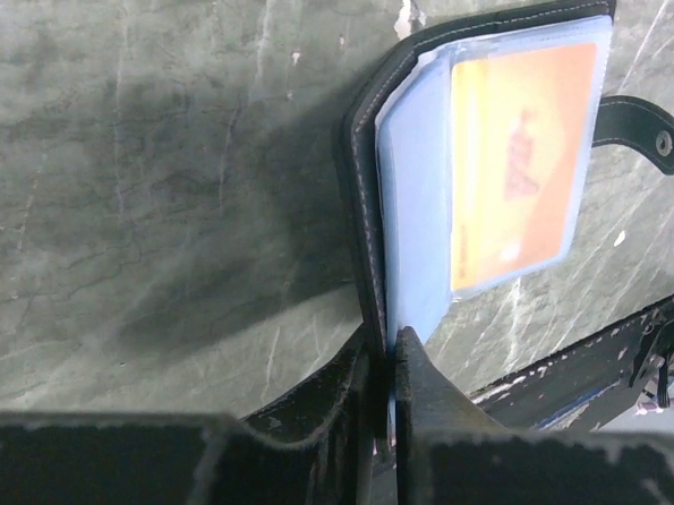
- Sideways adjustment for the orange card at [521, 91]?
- For the orange card: 0.044 meters right.
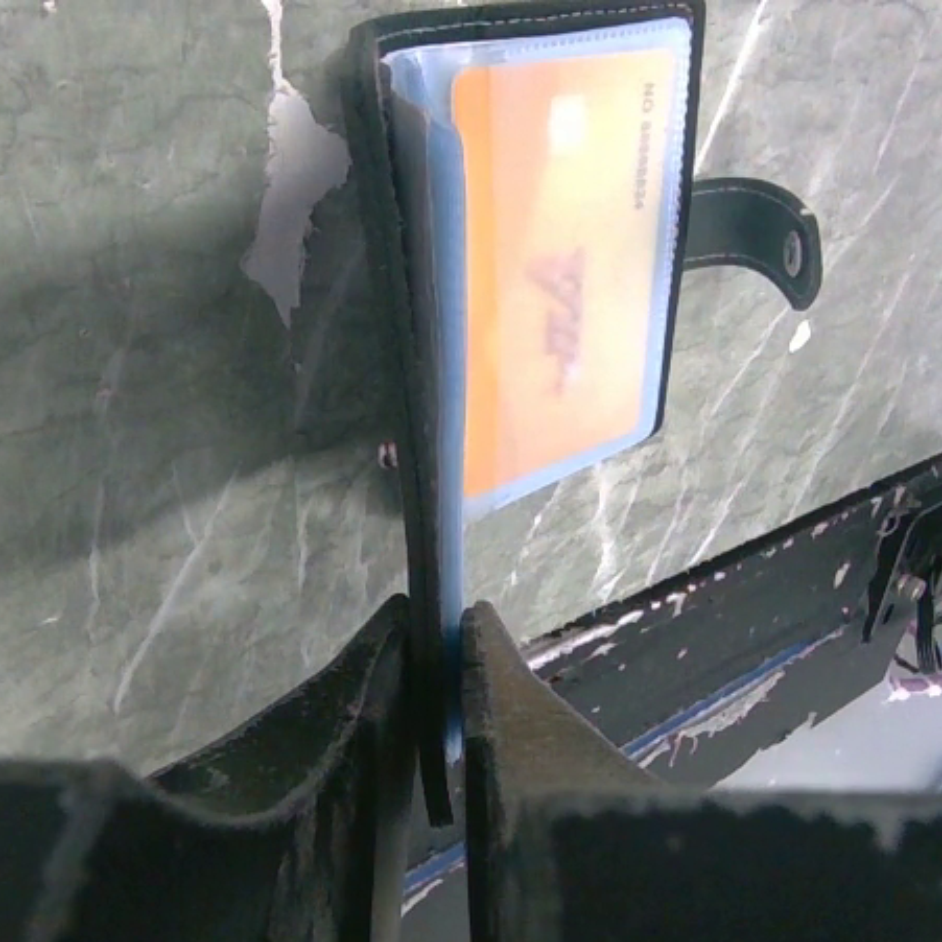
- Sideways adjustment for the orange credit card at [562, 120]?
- For the orange credit card: 0.021 meters right.
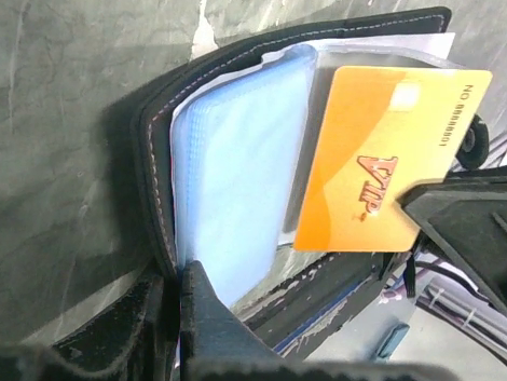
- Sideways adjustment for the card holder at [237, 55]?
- For the card holder at [237, 55]: 0.017 meters right.
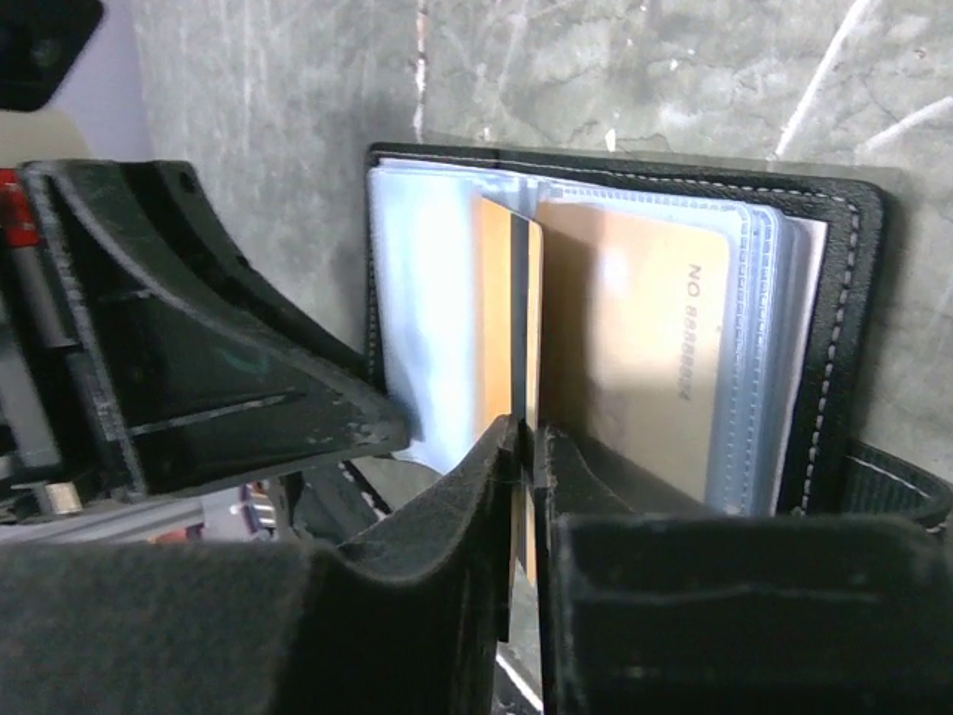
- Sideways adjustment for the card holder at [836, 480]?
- For the card holder: 0.052 meters right.
